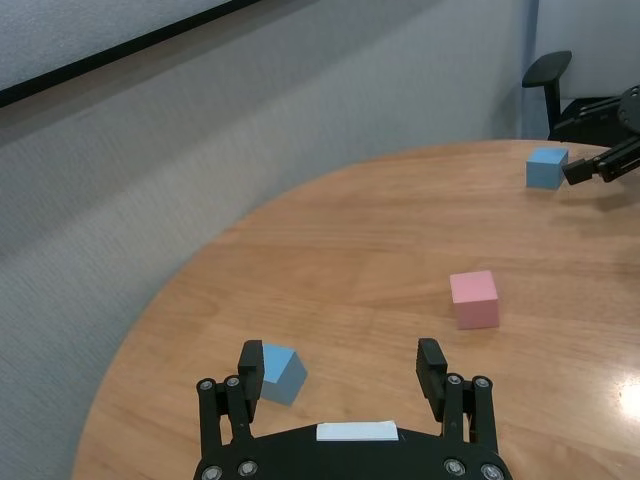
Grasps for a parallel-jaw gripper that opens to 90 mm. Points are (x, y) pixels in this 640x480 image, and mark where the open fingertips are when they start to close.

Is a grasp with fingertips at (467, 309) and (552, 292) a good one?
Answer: No

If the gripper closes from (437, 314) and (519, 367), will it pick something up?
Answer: No

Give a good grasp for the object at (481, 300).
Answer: [[440, 311], [512, 304]]

